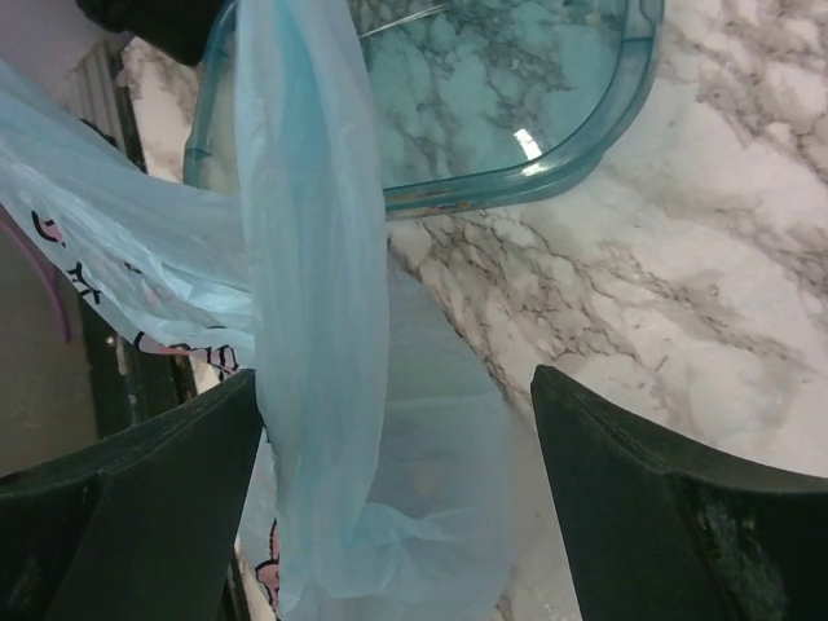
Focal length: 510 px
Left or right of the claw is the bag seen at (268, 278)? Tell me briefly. The bag seen at (268, 278)? left.
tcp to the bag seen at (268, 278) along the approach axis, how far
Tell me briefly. Still 1.0 cm.
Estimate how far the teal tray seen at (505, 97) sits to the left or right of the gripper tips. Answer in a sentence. I'd say 7.6 cm to the right.
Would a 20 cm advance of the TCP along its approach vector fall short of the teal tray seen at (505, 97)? yes
